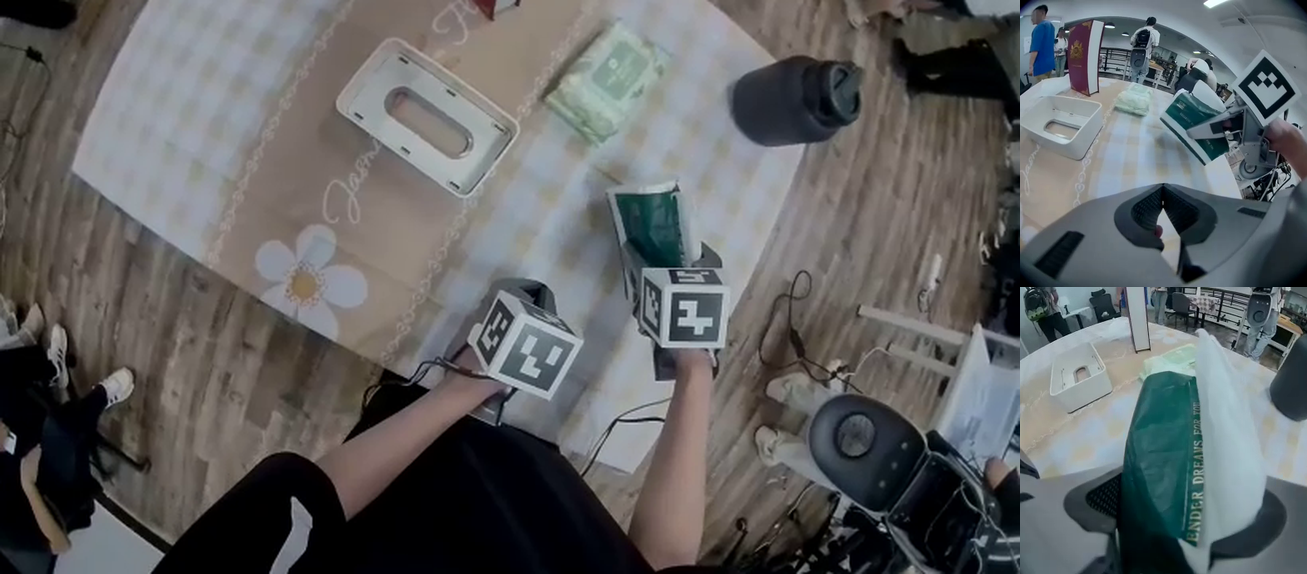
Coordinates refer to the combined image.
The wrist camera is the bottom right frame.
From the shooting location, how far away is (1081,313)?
1488 mm

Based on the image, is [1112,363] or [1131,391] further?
[1112,363]

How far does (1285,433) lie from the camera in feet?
0.656

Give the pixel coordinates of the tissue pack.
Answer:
(1180,453)

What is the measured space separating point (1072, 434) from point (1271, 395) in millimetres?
449

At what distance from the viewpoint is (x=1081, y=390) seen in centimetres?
21.8

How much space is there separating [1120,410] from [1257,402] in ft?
1.003

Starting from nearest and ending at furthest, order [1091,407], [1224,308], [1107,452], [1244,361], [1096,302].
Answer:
[1107,452] < [1091,407] < [1244,361] < [1096,302] < [1224,308]

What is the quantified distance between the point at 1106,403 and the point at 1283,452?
371mm

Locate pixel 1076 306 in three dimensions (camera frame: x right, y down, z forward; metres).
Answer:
(-2.037, -2.546, 1.628)

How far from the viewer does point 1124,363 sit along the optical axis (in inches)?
12.98

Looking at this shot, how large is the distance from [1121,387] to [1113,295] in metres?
3.780

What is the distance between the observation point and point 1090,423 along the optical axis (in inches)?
9.19

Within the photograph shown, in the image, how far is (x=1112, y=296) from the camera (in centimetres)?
194.6

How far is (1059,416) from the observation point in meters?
0.243

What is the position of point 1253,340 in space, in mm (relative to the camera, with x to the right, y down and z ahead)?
(1307, -1253, 1250)

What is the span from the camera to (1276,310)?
71.4 centimetres

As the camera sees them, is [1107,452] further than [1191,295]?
No
